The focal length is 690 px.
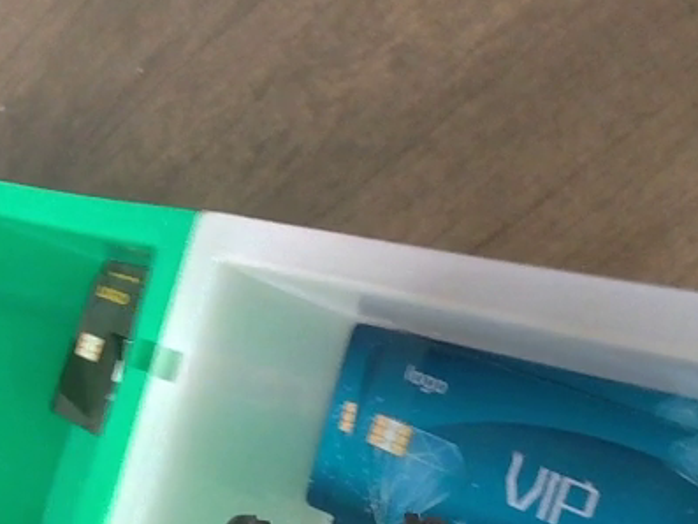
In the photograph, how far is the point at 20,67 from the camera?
1.184 ft

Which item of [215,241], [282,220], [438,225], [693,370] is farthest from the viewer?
[282,220]

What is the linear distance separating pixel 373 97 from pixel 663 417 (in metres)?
0.141

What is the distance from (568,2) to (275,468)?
162 mm

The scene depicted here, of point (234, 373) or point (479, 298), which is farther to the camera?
point (234, 373)

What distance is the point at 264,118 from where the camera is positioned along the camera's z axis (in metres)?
0.263

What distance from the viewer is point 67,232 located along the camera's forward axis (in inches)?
7.45

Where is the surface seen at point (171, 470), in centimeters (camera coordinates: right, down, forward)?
(-3.8, 4.5, 14.4)

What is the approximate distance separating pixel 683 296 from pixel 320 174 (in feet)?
0.513

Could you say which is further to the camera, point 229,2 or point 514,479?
point 229,2

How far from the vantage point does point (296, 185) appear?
247mm

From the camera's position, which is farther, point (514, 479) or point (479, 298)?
point (514, 479)

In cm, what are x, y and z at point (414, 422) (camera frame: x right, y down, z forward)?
(1.7, 4.2, 17.9)

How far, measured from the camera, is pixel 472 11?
0.231 meters

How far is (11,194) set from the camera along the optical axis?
0.198 meters

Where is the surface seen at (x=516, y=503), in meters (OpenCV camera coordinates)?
(0.040, 0.058, 0.162)

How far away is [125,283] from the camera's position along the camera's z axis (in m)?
0.243

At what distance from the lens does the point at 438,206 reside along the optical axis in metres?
0.217

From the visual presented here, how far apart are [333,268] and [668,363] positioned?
0.061 metres

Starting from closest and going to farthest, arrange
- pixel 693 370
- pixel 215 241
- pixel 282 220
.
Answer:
pixel 693 370
pixel 215 241
pixel 282 220

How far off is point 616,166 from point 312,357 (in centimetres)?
9.9

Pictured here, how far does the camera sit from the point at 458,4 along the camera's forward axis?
0.234 metres

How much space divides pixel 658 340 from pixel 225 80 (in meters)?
0.218
